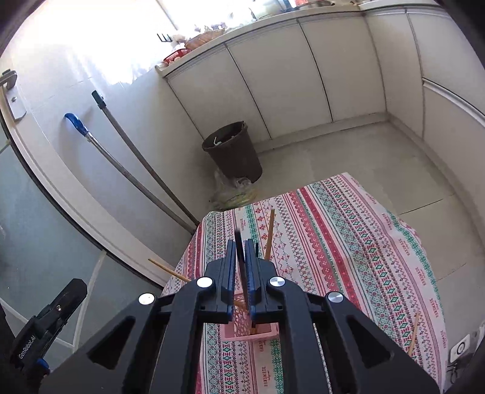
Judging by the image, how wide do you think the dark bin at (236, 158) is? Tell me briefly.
About 0.210 metres.
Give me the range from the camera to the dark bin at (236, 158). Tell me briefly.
Maybe 0.883 metres.
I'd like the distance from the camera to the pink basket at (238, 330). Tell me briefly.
It's about 0.232 metres away.
